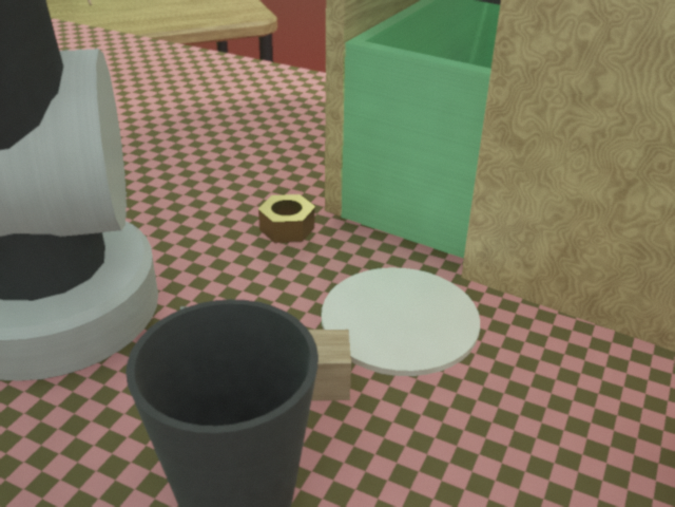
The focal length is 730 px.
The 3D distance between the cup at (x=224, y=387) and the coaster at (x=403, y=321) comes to 12.5 centimeters.
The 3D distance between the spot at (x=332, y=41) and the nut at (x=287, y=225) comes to 11.7 centimeters.
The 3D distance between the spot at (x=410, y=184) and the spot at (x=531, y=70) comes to 11.0 centimeters.
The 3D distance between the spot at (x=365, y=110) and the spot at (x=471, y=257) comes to 10.8 centimeters.
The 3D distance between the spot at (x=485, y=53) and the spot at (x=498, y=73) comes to 26.3 centimeters.
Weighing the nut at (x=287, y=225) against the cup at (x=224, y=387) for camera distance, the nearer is the cup.
